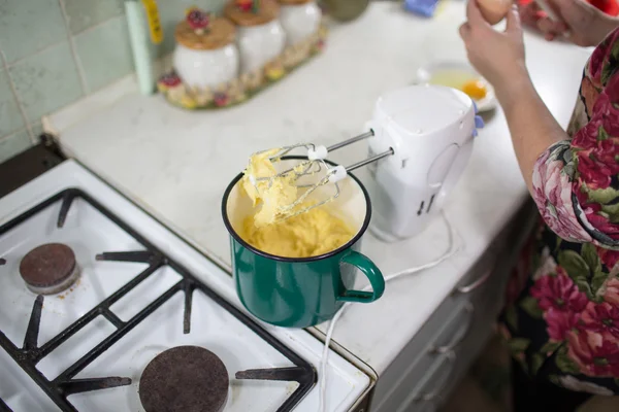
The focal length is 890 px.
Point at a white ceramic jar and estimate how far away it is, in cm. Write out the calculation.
Pixel: (206, 54)
Edge pixels: (188, 84), (226, 20)
Apparent size = √((226 - 188)² + (84 - 20)²) = 74 px
Physical size ≈ 9.0 cm
Depth = focal length × physical size / apparent size = 890 × 9.0 / 74 = 108.2 cm
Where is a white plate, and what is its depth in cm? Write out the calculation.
Pixel: (465, 70)
Edge pixels: (422, 66), (495, 97)
Apparent size = √((495 - 422)² + (97 - 66)²) = 79 px
Physical size ≈ 10.2 cm
Depth = focal length × physical size / apparent size = 890 × 10.2 / 79 = 114.9 cm
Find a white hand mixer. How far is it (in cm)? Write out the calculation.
Pixel: (402, 155)
Edge pixels: (281, 210), (481, 119)
Apparent size = √((481 - 281)² + (210 - 119)²) = 220 px
Physical size ≈ 21.6 cm
Depth = focal length × physical size / apparent size = 890 × 21.6 / 220 = 87.4 cm
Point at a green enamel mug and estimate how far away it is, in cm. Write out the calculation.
Pixel: (306, 274)
Edge pixels: (232, 270), (364, 255)
Apparent size = √((364 - 232)² + (270 - 255)²) = 133 px
Physical size ≈ 12.4 cm
Depth = focal length × physical size / apparent size = 890 × 12.4 / 133 = 83.0 cm
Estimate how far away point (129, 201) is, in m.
0.988
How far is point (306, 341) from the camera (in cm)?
86.7
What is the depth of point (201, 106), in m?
1.102
